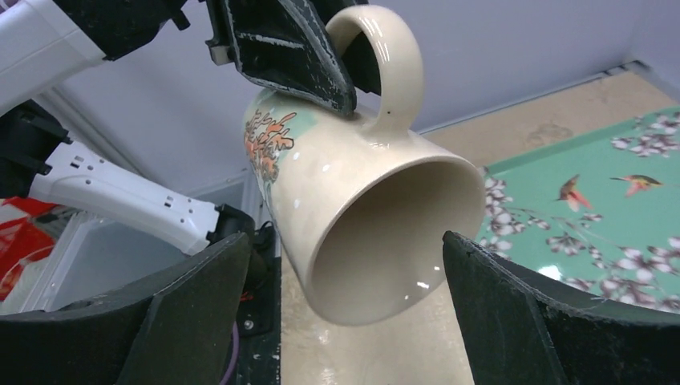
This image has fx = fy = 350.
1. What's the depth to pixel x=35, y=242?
136.2 cm
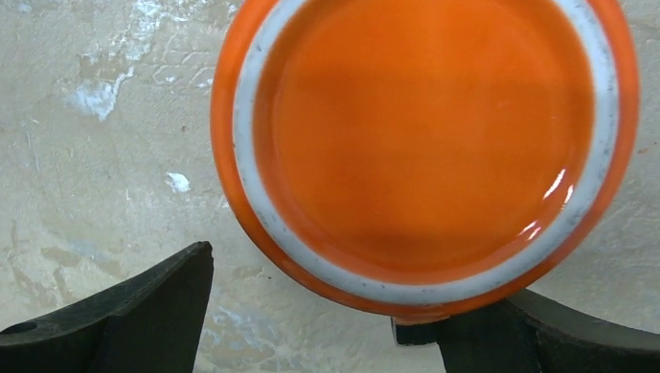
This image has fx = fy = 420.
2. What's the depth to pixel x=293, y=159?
7.9 cm
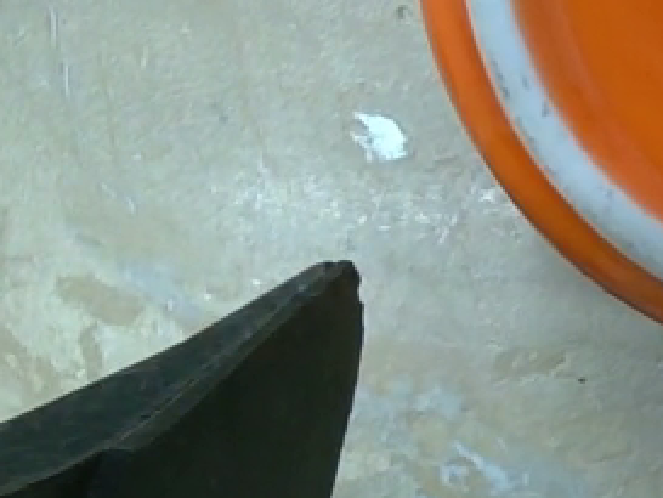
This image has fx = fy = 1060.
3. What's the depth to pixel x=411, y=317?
20.3 cm
